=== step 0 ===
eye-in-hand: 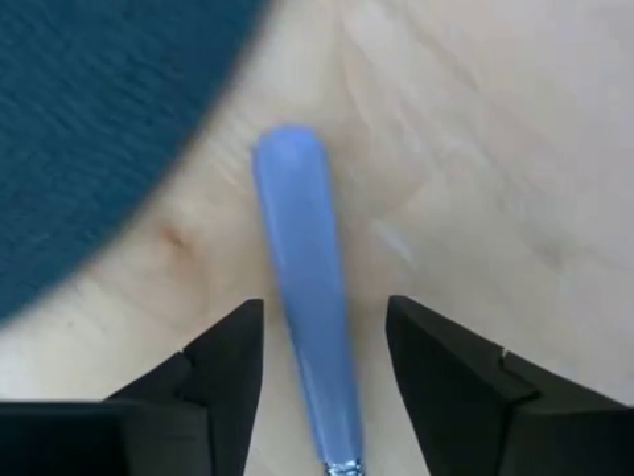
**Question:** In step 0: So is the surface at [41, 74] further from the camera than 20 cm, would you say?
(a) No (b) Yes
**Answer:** (a) No

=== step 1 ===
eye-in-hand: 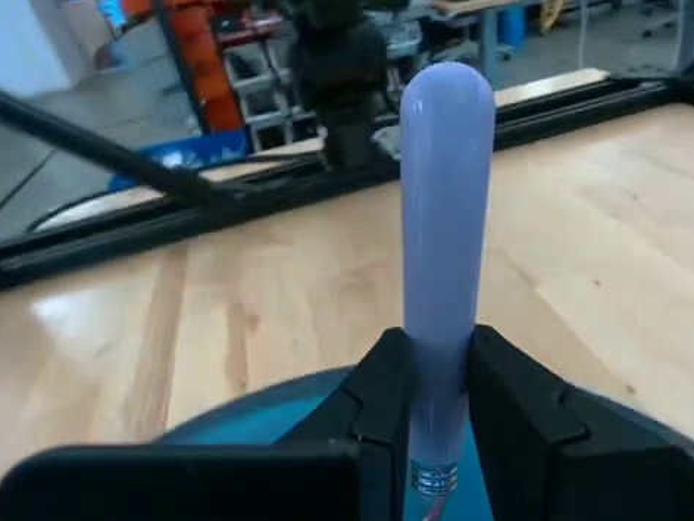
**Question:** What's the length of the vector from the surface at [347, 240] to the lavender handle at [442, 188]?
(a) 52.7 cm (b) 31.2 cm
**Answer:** (b) 31.2 cm

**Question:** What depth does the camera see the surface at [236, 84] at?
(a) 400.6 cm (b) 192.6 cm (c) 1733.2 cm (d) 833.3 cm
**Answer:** (b) 192.6 cm

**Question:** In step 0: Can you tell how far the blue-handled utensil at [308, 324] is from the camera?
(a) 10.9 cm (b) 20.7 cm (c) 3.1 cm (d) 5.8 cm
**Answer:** (a) 10.9 cm

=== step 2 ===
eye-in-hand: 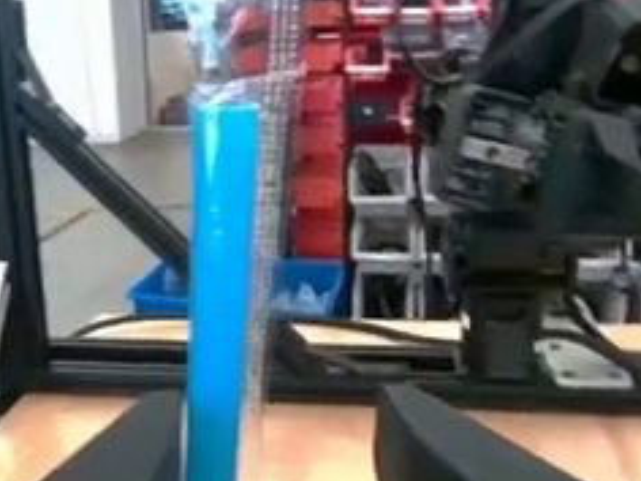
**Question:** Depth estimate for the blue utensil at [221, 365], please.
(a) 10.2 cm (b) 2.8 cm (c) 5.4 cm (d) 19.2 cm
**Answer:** (a) 10.2 cm

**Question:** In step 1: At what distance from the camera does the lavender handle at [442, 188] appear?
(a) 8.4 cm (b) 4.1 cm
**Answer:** (a) 8.4 cm

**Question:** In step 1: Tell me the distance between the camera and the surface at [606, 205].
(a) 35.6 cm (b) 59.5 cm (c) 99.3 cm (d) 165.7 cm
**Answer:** (a) 35.6 cm

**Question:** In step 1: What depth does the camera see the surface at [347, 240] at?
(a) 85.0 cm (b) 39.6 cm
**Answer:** (b) 39.6 cm

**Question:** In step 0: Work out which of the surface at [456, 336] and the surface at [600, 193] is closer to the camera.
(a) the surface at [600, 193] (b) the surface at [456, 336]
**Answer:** (b) the surface at [456, 336]

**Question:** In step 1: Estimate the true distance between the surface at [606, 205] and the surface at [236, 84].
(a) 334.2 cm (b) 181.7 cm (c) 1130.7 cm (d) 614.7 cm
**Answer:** (b) 181.7 cm

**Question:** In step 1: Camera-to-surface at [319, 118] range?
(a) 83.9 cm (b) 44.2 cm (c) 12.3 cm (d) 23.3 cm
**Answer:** (b) 44.2 cm

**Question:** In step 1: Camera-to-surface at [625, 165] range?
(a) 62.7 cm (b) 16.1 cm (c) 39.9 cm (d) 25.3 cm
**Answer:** (c) 39.9 cm

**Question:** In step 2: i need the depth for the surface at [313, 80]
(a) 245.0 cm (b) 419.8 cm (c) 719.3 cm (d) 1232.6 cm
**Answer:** (a) 245.0 cm

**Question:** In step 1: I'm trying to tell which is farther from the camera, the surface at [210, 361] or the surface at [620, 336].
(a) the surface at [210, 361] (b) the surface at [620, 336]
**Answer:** (a) the surface at [210, 361]

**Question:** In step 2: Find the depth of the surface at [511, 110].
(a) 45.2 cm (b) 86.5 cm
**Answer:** (a) 45.2 cm

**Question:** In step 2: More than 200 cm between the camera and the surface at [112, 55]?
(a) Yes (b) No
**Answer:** (a) Yes

